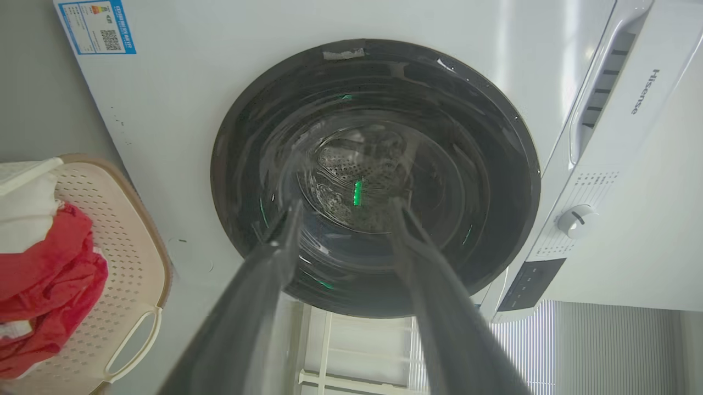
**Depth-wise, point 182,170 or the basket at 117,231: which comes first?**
Pretty sure it's the basket at 117,231.

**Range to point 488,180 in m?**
About 0.386 m from the camera.

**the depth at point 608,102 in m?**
Depth: 0.338 m.

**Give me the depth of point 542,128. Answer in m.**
Around 0.364 m.

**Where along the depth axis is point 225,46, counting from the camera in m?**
Looks like 0.371 m.

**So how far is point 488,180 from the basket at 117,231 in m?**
The distance is about 0.581 m.

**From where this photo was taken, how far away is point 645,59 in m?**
I'd say 0.306 m.

